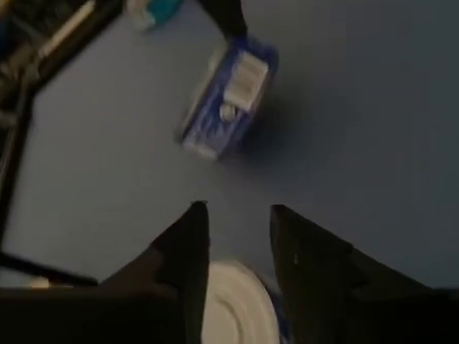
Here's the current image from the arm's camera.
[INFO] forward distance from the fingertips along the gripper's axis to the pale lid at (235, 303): 1.4 in
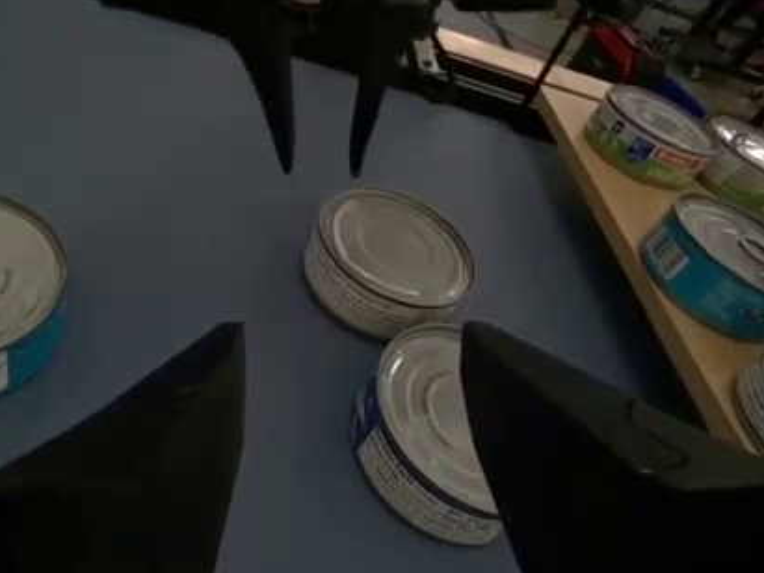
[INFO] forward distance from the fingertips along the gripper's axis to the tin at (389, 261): 6.9 in
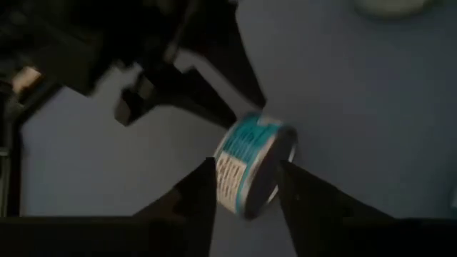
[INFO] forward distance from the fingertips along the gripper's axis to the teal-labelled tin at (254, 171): 1.3 in
